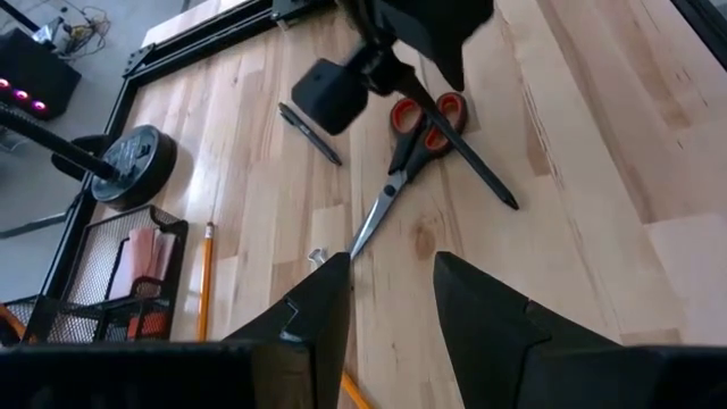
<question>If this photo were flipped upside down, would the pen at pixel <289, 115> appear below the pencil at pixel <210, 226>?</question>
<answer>yes</answer>
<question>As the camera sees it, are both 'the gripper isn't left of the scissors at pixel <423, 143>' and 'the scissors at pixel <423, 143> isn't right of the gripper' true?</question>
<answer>no</answer>
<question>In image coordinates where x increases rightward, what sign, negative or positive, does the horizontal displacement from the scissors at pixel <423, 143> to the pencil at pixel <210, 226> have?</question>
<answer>negative</answer>
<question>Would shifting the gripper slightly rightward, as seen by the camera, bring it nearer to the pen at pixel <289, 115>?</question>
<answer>no</answer>
